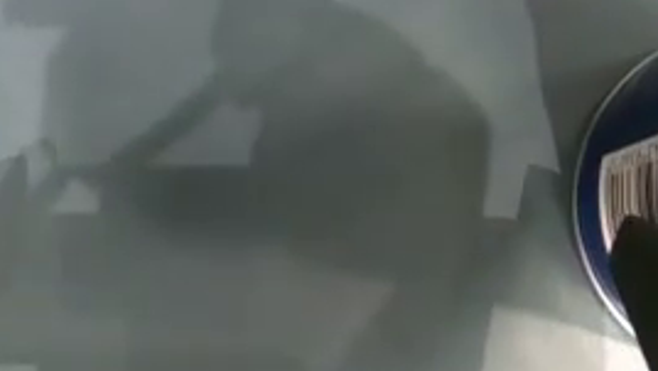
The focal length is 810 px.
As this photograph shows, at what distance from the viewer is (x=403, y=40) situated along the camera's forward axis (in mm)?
173

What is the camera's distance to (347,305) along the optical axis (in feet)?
0.541

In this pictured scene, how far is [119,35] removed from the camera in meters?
0.169

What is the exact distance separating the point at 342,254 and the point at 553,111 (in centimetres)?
5.3

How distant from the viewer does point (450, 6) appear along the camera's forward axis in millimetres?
175

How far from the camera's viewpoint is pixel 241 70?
0.170m

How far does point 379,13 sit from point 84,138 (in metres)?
0.067

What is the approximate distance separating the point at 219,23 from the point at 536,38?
0.215 ft

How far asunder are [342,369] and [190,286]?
0.036m

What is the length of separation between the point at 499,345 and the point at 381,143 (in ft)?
0.157

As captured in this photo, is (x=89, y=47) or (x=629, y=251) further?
(x=89, y=47)

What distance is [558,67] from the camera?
0.575 feet

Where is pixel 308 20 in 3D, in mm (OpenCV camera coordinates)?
(-5, -34, 172)

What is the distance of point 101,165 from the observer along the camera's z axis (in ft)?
0.540

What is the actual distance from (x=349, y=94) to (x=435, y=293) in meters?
0.045

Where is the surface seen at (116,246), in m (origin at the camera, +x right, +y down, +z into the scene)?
(-0.044, 0.013, 0.162)

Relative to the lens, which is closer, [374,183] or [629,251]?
[629,251]

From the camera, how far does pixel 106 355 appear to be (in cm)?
15.9

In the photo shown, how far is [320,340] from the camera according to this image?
16.3 cm

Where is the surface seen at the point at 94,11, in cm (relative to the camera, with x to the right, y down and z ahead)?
(-4.9, -3.6, 16.9)
